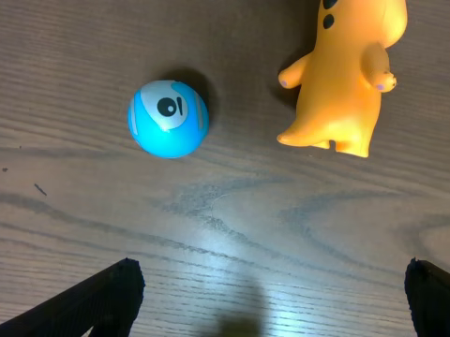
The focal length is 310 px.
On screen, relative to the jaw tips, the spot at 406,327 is lower.
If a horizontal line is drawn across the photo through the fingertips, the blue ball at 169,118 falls above it.
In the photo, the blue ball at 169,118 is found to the left of the gripper.
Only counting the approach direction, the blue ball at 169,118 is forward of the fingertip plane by 5.1 in.
